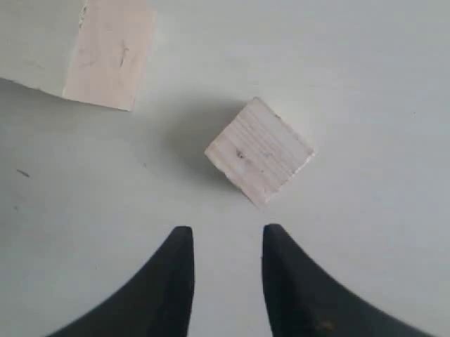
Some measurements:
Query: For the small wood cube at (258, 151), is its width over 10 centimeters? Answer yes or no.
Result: no
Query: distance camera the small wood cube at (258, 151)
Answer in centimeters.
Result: about 21.1 centimeters
